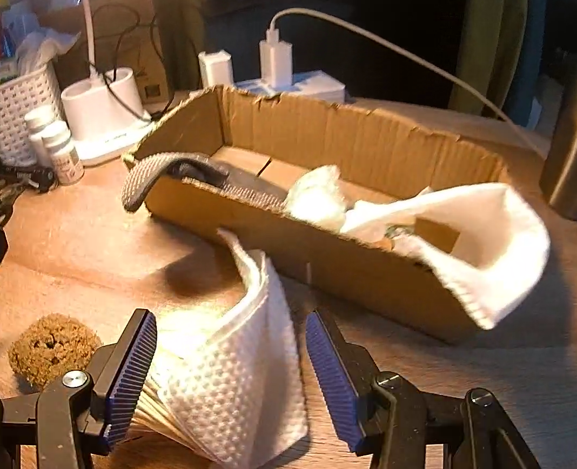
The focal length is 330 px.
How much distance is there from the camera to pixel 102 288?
0.683ft

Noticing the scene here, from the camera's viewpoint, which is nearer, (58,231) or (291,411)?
(291,411)

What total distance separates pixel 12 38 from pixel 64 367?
35.8 centimetres

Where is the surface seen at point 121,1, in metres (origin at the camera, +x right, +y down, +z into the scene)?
(-0.182, -0.275, 0.280)

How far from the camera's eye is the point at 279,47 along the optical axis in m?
0.353

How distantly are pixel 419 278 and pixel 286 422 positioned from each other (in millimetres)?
98

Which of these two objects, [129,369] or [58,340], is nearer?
[129,369]

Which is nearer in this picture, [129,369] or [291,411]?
[129,369]

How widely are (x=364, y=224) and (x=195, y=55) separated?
0.438 m

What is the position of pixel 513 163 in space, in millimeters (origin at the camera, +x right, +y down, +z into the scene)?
(278, -81, 330)

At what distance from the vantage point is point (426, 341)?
0.190 metres

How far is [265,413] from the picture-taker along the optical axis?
0.144 metres

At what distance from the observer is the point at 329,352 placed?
3.86 inches

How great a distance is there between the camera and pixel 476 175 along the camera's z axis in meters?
0.227

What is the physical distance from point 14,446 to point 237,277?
0.582 feet

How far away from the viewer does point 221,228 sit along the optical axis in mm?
213

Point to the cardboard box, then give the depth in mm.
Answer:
(322, 253), 178 mm

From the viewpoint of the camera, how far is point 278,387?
15.7cm

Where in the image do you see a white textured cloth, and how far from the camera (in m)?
(236,377), 0.129 m
